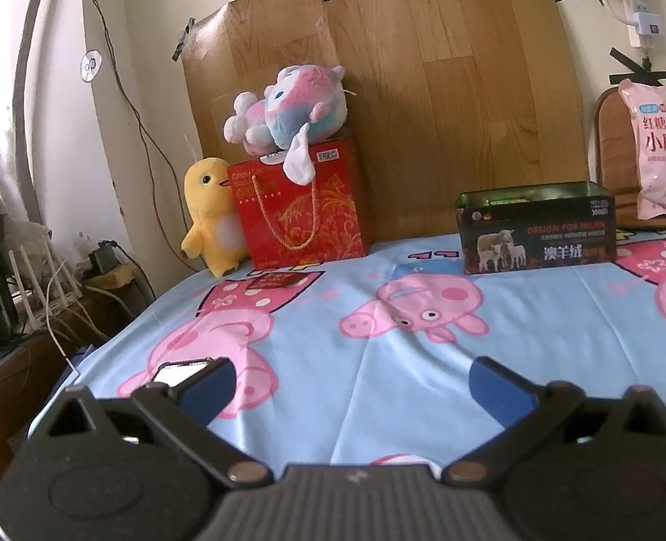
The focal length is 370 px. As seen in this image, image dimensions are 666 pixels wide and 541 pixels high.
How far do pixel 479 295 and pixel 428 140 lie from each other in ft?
1.060

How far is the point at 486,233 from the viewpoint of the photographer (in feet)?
1.293

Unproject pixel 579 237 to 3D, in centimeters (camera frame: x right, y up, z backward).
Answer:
(27.7, 3.8, -35.2)

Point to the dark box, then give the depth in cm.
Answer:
(538, 231), 37.0 cm

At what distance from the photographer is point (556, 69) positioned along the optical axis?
1.479 ft

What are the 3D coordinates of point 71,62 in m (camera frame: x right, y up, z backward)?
(-0.591, 0.458, -0.574)

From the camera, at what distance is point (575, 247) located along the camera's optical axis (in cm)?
35.8

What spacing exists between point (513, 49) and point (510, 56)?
14 millimetres

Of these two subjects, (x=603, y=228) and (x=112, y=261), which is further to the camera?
(x=112, y=261)

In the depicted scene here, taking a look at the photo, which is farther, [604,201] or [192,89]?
[192,89]

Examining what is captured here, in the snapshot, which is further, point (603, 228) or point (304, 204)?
point (304, 204)

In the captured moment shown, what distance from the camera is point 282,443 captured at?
0.245 meters

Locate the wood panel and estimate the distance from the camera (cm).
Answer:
[398, 82], 55.4 cm

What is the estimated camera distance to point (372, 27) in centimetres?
52.7

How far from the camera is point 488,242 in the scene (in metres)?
0.398

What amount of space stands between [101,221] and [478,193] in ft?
2.455

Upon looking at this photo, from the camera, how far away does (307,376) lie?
0.314 metres

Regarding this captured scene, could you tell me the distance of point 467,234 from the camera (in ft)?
1.325

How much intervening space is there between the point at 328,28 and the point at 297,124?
22.1 cm
